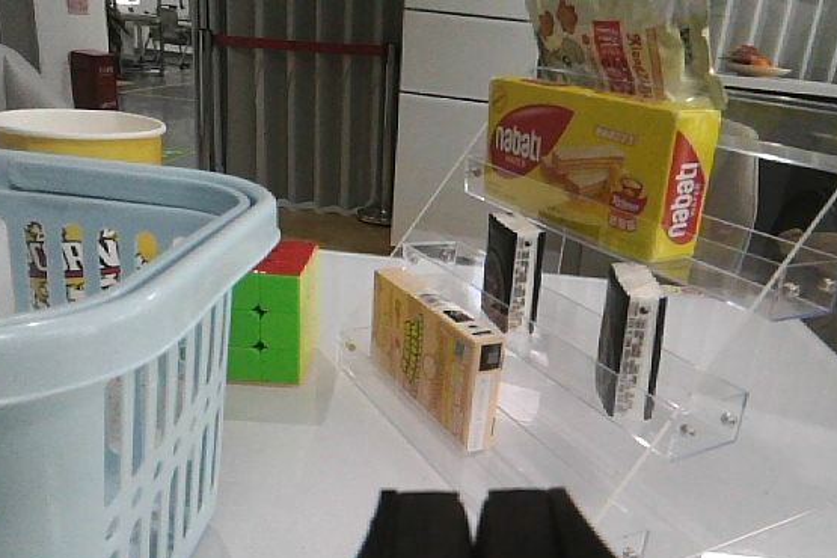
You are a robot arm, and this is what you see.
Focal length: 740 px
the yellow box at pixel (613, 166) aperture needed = 9.2 centimetres
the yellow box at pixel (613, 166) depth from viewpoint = 47.0 centimetres
